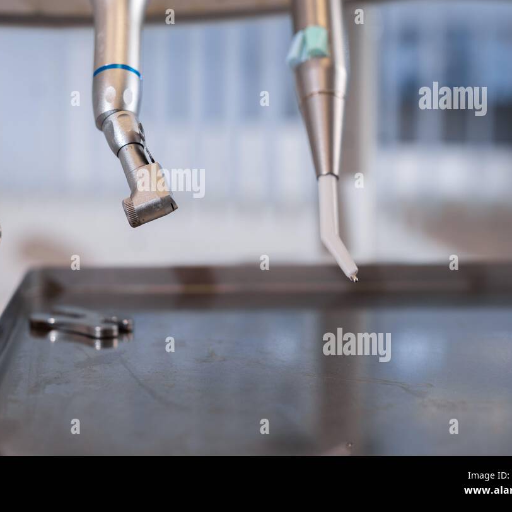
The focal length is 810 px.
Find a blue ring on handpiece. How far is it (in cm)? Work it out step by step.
Location: (118, 67)
Edge pixels: (94, 70), (139, 70)
Apparent size = 139 - 94 = 45 px
Actual size ≈ 1.3 cm
Depth = focal length * actual size / apparent size = 810 * 1.3 / 45 = 23.4 cm
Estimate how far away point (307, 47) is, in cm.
25.2
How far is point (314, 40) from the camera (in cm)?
25.2
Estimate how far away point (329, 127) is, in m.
0.242
